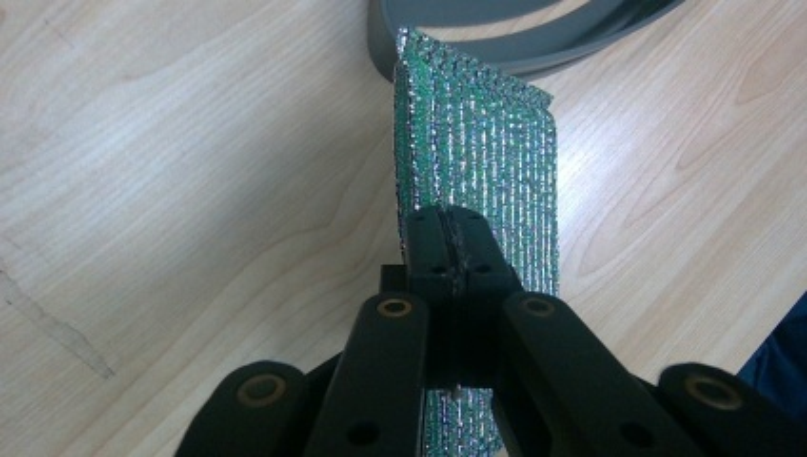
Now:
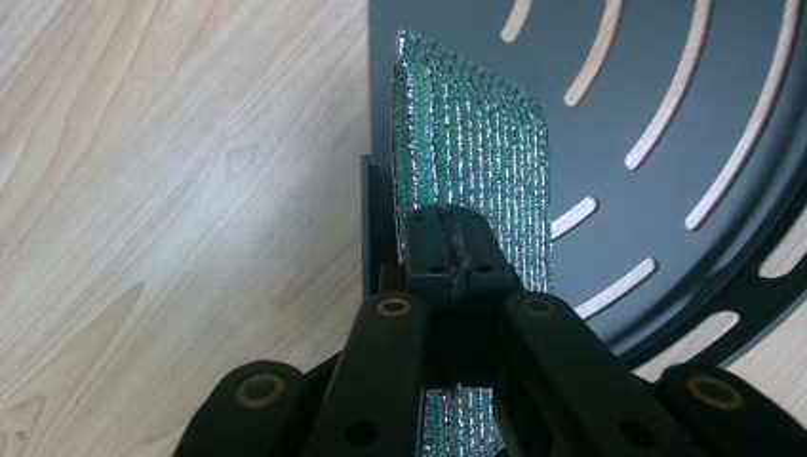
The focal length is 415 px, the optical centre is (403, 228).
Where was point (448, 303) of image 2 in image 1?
on the gripper
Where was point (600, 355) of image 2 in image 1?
on the gripper
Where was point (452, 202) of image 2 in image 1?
moved
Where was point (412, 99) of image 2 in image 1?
moved
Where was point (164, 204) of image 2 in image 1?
out of view
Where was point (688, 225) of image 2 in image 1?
out of view
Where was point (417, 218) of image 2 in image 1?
on the gripper
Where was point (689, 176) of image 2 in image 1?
out of view
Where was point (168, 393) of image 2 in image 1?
[154, 30]
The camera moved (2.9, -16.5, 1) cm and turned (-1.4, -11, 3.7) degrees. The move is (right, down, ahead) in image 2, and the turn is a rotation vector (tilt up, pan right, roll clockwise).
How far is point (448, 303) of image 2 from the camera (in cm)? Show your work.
Same point in image 1: it moves with the camera, so can't triangulate
Depth by eye ≈ 8.2 cm
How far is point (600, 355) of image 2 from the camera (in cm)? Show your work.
Same point in image 1: it moves with the camera, so can't triangulate
Depth by eye ≈ 6.2 cm
